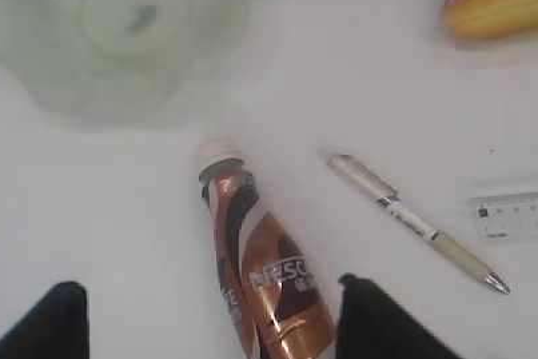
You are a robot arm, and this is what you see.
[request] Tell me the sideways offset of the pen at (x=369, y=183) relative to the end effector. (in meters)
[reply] right: 0.109
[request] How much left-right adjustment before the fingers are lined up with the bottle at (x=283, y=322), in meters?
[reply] right: 0.044
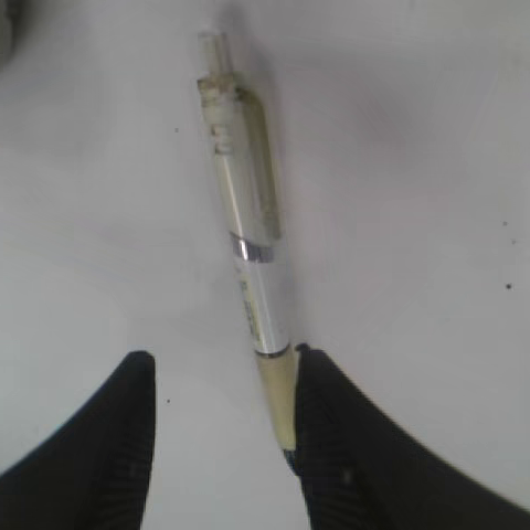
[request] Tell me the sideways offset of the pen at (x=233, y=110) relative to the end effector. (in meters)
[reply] right: 0.002
